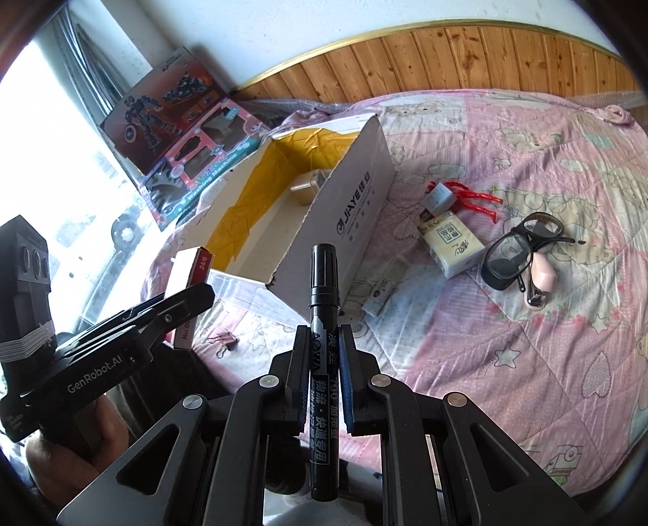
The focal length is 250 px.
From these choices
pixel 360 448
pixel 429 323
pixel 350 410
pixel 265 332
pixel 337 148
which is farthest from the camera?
pixel 337 148

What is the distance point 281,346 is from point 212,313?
0.166 m

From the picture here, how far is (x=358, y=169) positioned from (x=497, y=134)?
34.7cm

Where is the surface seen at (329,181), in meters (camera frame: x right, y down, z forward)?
(0.009, -0.089, 0.247)

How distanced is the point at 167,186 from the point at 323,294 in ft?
2.770

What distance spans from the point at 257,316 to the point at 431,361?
0.244 meters

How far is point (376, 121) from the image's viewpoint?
12.59 inches

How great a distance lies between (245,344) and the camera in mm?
333

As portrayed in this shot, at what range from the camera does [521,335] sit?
183mm

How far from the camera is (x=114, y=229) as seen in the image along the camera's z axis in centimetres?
328.9

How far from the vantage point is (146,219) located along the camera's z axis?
11.303ft

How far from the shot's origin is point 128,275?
10.586 feet

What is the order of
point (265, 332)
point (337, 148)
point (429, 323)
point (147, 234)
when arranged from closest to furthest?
point (429, 323), point (265, 332), point (337, 148), point (147, 234)

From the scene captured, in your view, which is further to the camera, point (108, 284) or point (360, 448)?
point (108, 284)

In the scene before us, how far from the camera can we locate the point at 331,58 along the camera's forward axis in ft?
1.820

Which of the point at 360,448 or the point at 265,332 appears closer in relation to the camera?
the point at 360,448

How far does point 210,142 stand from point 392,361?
2.789 feet

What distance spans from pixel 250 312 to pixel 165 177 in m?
0.688

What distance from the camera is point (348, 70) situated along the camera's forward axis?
578mm

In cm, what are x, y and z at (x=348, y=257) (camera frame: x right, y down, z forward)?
(3.4, -1.2, 29.9)

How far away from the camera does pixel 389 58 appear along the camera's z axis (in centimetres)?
49.5

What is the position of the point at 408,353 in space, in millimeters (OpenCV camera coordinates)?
(90, 87, 234)

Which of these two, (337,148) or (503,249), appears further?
(337,148)
